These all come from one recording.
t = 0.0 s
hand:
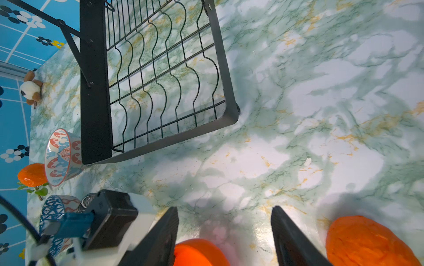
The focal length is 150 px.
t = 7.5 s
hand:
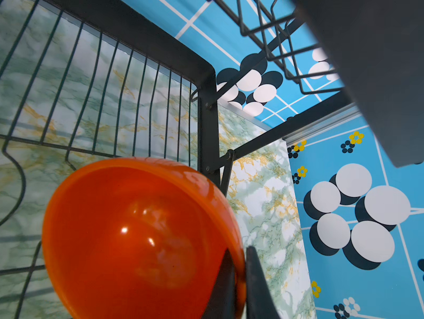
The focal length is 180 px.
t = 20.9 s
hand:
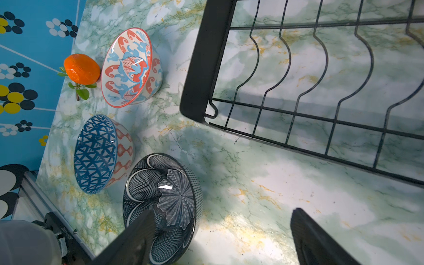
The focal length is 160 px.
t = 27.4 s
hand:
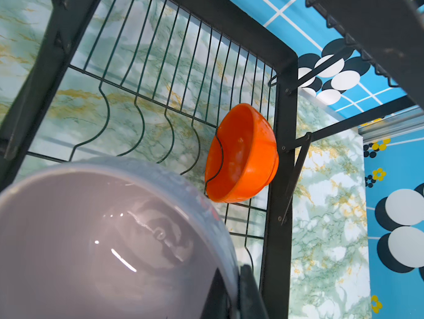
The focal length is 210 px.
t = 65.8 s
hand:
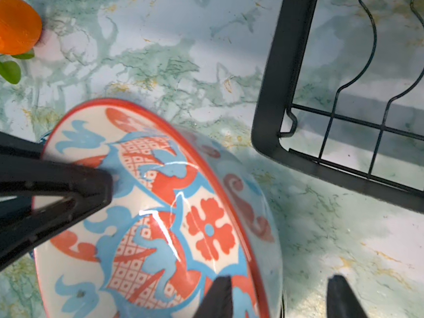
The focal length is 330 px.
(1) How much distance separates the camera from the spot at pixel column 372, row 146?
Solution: 9.1 inches
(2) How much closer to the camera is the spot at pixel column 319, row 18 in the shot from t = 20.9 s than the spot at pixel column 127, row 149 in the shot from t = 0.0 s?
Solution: 5.1 inches
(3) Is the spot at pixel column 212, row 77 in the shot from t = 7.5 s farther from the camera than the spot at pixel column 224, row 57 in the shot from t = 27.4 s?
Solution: no
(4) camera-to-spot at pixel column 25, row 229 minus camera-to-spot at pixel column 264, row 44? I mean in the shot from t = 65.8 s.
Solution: -4.6 inches
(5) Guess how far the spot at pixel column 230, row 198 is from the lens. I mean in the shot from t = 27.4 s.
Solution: 8.4 inches
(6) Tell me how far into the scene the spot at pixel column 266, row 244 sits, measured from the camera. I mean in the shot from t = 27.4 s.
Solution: 11.0 inches
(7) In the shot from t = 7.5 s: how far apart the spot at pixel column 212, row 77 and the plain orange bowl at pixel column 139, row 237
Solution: 9.0 inches
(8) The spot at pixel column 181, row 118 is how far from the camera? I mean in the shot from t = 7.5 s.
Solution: 11.9 inches
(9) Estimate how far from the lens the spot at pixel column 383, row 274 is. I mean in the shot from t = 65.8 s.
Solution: 9.3 inches
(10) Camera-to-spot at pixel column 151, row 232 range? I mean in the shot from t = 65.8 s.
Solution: 7.3 inches
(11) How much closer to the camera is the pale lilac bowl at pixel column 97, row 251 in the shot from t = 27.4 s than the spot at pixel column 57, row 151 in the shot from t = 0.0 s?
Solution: 9.8 inches
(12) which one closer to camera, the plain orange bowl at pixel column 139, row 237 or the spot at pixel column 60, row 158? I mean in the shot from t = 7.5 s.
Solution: the plain orange bowl at pixel column 139, row 237
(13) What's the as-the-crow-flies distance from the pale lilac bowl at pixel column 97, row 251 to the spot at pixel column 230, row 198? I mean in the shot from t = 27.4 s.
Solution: 5.0 inches
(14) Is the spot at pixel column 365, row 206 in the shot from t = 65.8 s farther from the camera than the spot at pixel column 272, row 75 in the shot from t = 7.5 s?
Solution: no
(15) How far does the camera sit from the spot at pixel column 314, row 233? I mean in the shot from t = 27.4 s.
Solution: 14.5 inches
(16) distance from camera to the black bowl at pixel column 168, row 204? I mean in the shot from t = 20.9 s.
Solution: 9.3 inches
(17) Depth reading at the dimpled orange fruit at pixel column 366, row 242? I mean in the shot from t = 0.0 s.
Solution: 4.8 inches
